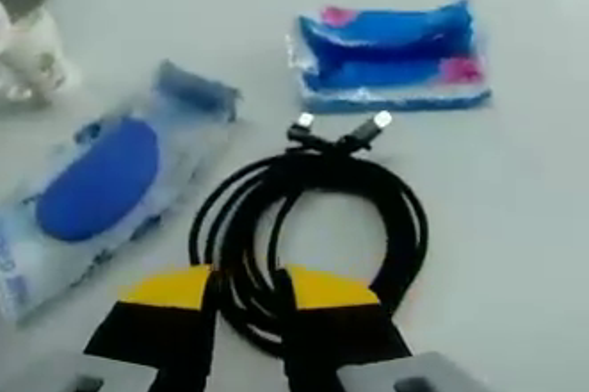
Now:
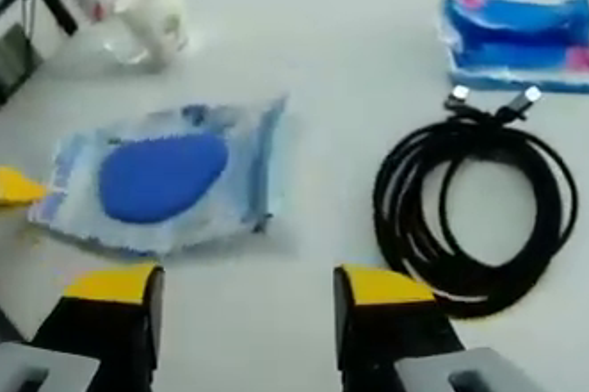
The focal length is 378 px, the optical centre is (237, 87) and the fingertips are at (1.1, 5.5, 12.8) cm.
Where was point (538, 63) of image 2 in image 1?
[405, 79]
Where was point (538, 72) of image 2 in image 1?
[404, 89]
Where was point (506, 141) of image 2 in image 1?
[353, 171]
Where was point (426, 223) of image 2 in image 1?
[255, 264]
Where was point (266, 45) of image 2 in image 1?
[135, 76]
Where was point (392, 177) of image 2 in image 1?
[207, 222]
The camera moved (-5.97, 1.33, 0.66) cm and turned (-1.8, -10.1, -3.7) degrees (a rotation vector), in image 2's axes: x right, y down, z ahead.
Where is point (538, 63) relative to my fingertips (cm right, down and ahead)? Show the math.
Same point in image 1: (405, 79)
Lens distortion: too large to triangulate
Depth ≈ 19.9 cm
Right of the camera ≈ 20.7 cm
Down from the camera ≈ -1.7 cm
Offset = (right, down, depth) − fingertips = (20.7, -1.7, 19.9) − (1.1, 5.5, 12.8) = (19.6, -7.2, 7.1) cm
Between the fingers? no
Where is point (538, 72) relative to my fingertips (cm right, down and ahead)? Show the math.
Same point in image 1: (404, 89)
Lens distortion: too large to triangulate
Depth ≈ 19.5 cm
Right of the camera ≈ 20.3 cm
Down from the camera ≈ -1.1 cm
Offset = (right, down, depth) − fingertips = (20.3, -1.1, 19.5) − (1.1, 5.5, 12.8) = (19.2, -6.6, 6.7) cm
Between the fingers? no
